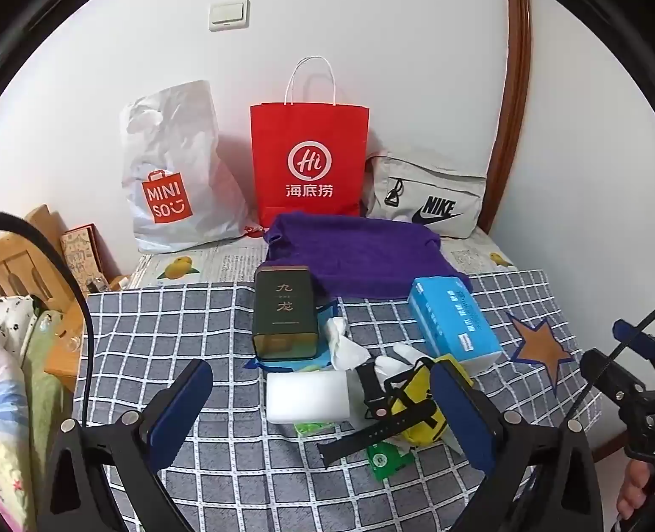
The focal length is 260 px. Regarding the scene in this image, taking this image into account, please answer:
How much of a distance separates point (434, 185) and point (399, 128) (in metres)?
0.196

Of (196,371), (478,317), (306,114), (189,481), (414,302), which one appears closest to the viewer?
(196,371)

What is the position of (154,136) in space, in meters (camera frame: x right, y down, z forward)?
(-0.277, -0.219, 0.315)

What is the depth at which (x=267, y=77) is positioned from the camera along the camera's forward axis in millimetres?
475

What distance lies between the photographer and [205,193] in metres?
0.414

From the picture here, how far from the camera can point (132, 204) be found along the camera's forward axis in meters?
0.396

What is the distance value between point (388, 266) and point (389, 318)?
12.6 centimetres

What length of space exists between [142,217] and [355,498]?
565 mm

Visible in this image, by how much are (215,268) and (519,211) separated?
873mm

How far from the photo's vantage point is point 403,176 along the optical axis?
0.548 m

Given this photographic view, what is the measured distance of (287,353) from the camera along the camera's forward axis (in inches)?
12.39

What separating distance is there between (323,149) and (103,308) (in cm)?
51.0

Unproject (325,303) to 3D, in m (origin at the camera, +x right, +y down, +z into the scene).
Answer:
(-0.003, 0.059, 0.406)

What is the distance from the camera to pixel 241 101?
19.61 inches

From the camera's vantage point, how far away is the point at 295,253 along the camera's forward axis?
1.633 ft

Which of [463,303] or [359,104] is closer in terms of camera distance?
[463,303]

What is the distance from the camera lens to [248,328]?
0.353 metres

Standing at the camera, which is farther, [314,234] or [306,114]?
[314,234]

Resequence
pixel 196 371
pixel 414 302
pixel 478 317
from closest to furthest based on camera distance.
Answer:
pixel 196 371 < pixel 478 317 < pixel 414 302

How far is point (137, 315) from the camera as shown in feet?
1.112

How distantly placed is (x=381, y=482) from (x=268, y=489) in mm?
120

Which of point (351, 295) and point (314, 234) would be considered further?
point (314, 234)

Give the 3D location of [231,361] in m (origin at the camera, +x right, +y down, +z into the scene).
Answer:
(-0.125, 0.123, 0.307)
